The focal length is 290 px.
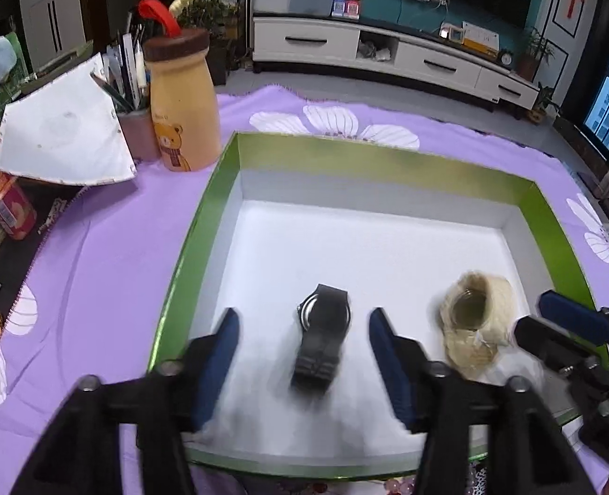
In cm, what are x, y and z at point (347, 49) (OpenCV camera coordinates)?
(25.4, -114.4, 137.7)

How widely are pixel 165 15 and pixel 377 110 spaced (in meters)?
0.325

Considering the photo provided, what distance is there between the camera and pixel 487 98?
59.66 inches

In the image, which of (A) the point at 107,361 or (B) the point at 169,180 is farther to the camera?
(B) the point at 169,180

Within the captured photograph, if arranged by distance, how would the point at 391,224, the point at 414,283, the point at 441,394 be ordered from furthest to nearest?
1. the point at 391,224
2. the point at 414,283
3. the point at 441,394

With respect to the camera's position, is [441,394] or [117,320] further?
[117,320]

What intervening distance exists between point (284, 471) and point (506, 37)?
254.3cm

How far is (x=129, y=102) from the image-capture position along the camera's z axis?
0.244 metres

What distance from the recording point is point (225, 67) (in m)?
1.335

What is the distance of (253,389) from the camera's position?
0.161 meters

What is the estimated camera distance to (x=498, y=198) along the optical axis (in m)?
0.227

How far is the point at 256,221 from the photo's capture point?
0.790 feet

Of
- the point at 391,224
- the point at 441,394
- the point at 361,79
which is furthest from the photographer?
the point at 361,79

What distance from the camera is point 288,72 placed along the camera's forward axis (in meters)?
1.539

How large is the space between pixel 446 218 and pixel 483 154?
0.666 ft

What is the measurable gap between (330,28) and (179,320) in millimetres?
1701

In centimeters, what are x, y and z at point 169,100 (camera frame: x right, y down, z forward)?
(-12.3, -13.3, 21.8)

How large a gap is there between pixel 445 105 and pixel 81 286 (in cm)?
195.4

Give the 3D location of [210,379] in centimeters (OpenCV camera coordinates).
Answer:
(-2.9, 4.1, 7.9)

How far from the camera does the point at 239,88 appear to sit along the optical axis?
138.0cm

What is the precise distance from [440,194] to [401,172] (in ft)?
0.154

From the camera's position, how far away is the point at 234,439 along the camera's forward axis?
14.1 centimetres

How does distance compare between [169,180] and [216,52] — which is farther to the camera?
[216,52]
